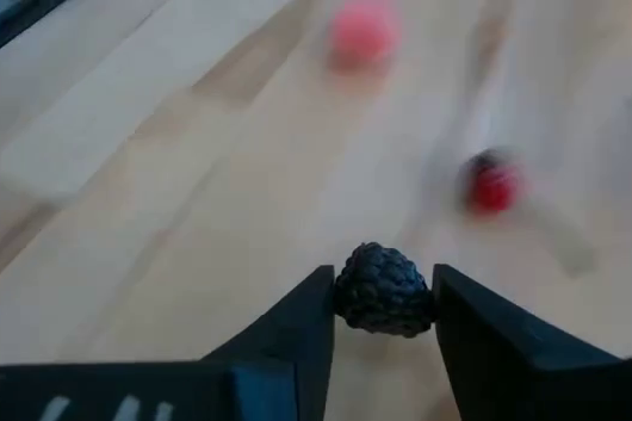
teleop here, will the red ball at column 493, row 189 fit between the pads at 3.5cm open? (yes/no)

yes

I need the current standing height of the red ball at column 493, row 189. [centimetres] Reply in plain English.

I'd say 1.5cm.

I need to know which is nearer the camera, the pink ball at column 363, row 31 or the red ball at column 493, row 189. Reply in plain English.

The red ball is the nearer one.

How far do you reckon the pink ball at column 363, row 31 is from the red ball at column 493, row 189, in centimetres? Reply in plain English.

I'd say 8.8cm.

